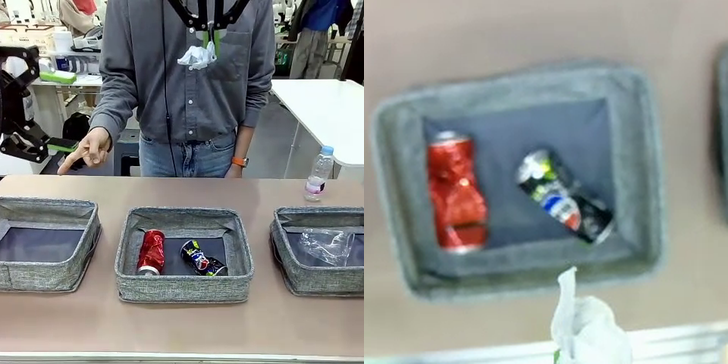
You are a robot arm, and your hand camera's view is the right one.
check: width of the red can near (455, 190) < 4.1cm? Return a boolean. false
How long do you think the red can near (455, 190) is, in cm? 13.1cm
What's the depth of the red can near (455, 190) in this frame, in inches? 21.6in
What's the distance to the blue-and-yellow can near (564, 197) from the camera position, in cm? 55.5cm
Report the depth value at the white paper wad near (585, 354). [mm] 124mm
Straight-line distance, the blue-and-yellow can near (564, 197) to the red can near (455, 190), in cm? 11.6cm
